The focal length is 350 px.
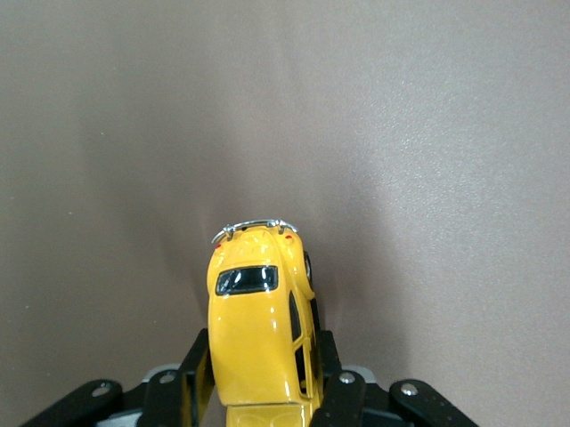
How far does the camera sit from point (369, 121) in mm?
156

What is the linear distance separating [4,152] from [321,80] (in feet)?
0.594

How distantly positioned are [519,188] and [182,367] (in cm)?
15.4

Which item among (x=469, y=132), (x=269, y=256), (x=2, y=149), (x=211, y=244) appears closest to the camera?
(x=269, y=256)

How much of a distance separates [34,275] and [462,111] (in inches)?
9.25

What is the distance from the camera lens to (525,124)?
14.4cm

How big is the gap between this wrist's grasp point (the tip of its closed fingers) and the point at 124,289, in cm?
8.1

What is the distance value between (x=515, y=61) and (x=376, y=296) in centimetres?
11.7

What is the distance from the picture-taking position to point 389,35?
0.502 feet

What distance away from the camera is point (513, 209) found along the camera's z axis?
0.146 metres

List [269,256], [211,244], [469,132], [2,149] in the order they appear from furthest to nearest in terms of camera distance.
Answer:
[2,149] > [211,244] > [469,132] > [269,256]

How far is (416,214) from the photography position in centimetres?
15.3

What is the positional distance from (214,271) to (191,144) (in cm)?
7.3

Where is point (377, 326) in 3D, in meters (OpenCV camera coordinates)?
(0.041, 0.050, 0.157)

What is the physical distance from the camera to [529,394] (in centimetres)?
14.6

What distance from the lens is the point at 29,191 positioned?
0.625 ft

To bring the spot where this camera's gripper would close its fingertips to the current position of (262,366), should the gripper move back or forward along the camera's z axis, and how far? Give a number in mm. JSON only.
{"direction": "back", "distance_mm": 45}

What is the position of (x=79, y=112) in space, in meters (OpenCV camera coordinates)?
(-0.111, -0.056, 0.183)

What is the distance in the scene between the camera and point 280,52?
16.2 cm

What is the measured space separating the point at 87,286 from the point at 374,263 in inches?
5.94

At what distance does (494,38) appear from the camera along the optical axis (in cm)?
14.5

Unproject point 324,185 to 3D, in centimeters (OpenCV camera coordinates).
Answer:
(1.7, -1.5, 16.0)

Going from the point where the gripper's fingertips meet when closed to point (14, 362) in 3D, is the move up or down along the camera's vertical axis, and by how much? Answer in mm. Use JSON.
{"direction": "down", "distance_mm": 20}

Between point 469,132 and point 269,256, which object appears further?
point 469,132

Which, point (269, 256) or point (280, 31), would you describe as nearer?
point (269, 256)

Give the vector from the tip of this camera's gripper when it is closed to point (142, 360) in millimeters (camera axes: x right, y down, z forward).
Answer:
(-66, 13, 16)

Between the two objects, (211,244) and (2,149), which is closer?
(211,244)
